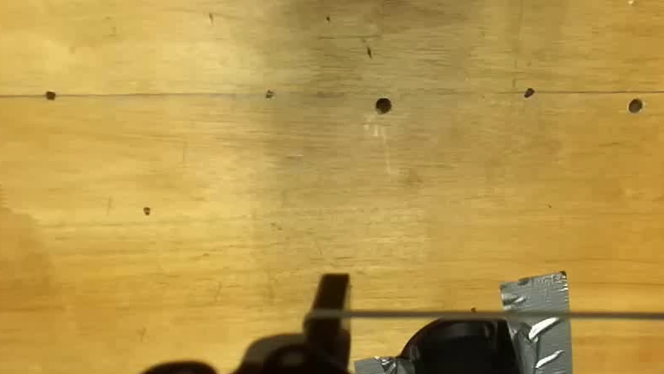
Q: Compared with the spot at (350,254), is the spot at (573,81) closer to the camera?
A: Yes.
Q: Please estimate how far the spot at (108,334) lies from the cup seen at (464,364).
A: 25.5 centimeters.
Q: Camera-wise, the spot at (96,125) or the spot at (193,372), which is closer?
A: The spot at (193,372).
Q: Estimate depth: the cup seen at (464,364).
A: 42.3 centimeters.
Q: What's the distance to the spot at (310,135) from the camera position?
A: 39.0 centimeters.
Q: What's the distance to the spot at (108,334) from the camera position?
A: 45.8 centimeters.
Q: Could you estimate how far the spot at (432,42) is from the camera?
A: 36.3 centimeters.
